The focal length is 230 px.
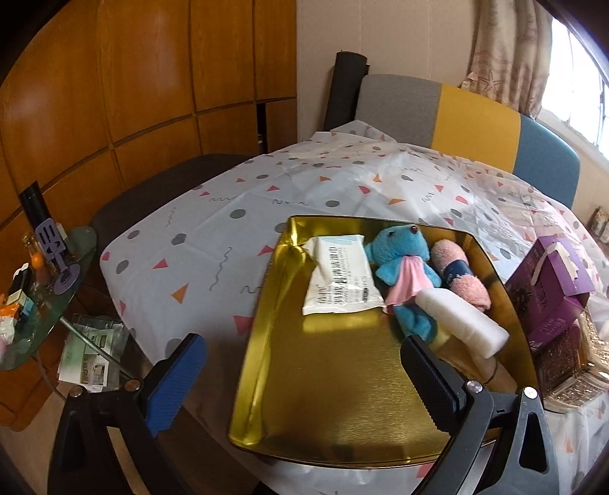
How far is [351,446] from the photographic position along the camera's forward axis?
15.1 centimetres

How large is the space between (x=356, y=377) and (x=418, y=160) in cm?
60.3

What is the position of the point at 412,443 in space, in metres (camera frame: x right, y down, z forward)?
(0.098, 0.157, 0.144)

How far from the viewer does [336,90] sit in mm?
958

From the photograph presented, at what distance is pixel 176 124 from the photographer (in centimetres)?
72.1

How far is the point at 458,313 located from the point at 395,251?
10.7 cm

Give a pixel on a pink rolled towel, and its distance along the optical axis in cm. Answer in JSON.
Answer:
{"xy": [462, 276], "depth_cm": 23.9}

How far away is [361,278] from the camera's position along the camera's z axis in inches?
9.95

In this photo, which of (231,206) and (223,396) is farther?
(231,206)

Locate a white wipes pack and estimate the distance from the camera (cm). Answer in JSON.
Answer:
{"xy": [341, 280], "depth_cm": 24.8}

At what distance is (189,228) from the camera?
0.394m

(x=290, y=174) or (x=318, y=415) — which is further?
(x=290, y=174)

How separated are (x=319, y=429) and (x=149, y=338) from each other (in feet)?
0.724

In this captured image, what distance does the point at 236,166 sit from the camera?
0.641 m

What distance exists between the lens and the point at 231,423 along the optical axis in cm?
12.5

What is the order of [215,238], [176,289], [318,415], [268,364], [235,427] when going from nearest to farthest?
[235,427], [318,415], [268,364], [176,289], [215,238]

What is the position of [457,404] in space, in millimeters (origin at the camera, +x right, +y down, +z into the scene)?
(53, 47, 56)

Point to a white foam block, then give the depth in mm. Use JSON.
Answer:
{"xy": [462, 321], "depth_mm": 162}

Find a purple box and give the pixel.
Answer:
[548, 286]

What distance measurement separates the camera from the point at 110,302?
69.9 cm

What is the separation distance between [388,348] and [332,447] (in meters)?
0.115

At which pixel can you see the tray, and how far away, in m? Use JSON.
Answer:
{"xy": [342, 399], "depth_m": 0.184}

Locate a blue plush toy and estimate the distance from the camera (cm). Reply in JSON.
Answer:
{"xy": [403, 270], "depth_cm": 24.0}
